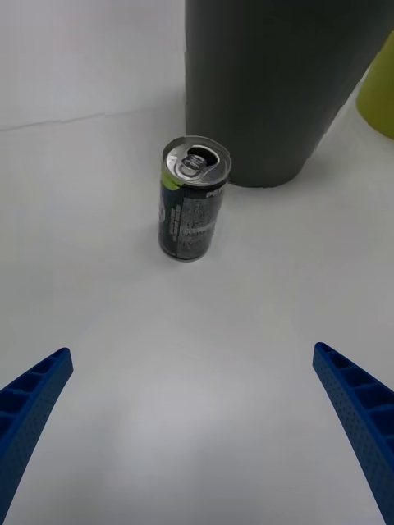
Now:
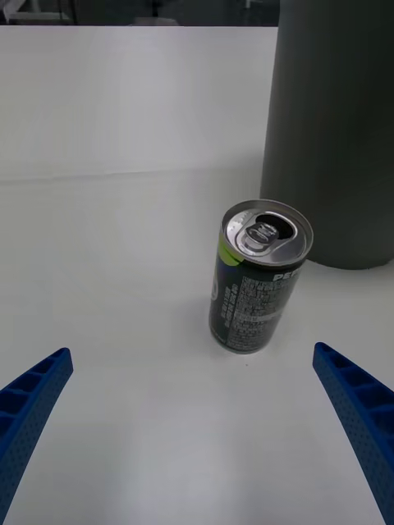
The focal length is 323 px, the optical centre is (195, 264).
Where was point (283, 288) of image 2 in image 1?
[214, 202]
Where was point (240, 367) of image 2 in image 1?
[189, 271]
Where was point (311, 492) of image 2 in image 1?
[248, 340]
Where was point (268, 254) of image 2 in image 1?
[200, 178]
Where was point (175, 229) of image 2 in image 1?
[115, 169]
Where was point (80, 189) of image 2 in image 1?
[12, 139]
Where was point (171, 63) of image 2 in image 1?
out of view
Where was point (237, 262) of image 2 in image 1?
[178, 187]
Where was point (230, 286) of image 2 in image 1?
[174, 207]
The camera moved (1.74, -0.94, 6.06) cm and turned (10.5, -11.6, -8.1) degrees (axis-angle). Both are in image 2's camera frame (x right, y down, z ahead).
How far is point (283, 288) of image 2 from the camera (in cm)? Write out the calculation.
In image 1: (214, 202)
Lens distortion: small
Without the rotation = (214, 202) rotated by (-10.5, 11.6, 8.1) degrees = (285, 269)
Parallax in y = 269 - 288 = -19 px
Pixels from centre = 269 - 264 = 5 px
Depth = (focal length × move down - pixels from centre × move ahead) / parallax = (323 × (-0.94) - 5 × 6.06) / (-19) = (-303.62 - 30.3) / (-19) = -333.92 / (-19) = 17.6 cm
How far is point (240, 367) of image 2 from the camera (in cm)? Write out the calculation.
In image 1: (189, 271)
Lens distortion: small
Without the rotation = (189, 271) rotated by (-10.5, 11.6, 8.1) degrees = (250, 336)
Parallax in y = 336 - 367 = -31 px
Pixels from centre = 336 - 264 = 72 px
Depth = (focal length × move down - pixels from centre × move ahead) / parallax = (323 × (-0.94) - 72 × 6.06) / (-31) = (-303.62 - 436.32) / (-31) = -739.94 / (-31) = 23.9 cm
